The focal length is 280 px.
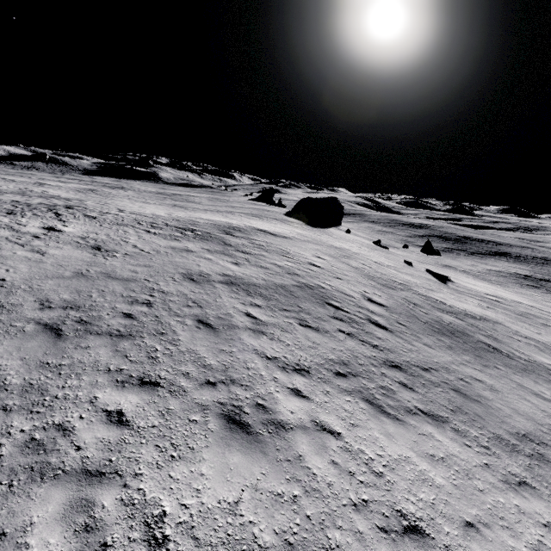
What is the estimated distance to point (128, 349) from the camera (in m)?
7.36

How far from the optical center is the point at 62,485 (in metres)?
4.11

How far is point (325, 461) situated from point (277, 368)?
286 cm

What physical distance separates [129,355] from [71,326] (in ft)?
7.20

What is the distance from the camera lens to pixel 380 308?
15.3 metres

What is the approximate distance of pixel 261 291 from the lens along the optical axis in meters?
13.2

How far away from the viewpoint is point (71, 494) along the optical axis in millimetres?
4020

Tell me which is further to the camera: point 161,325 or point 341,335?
point 341,335

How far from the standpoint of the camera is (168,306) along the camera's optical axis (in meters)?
9.98

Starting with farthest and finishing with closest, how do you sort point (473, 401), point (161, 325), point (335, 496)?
1. point (473, 401)
2. point (161, 325)
3. point (335, 496)

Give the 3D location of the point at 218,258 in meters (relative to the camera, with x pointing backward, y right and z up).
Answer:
(-16.94, -3.52, 1.03)

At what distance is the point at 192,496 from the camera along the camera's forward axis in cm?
435

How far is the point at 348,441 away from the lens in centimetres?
618

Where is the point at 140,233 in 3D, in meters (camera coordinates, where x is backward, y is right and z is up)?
(-19.33, -9.45, 2.93)

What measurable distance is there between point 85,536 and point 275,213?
193 feet

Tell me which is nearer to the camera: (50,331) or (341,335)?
(50,331)

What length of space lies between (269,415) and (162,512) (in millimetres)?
2685

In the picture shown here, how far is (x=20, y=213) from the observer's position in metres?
19.6

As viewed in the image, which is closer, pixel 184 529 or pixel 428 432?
pixel 184 529

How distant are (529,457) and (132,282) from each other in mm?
14131

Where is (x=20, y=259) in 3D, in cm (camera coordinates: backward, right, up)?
(-1145, -1061, 66)

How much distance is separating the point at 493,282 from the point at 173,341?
56.5 meters

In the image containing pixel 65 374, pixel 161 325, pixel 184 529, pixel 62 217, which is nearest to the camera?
pixel 184 529
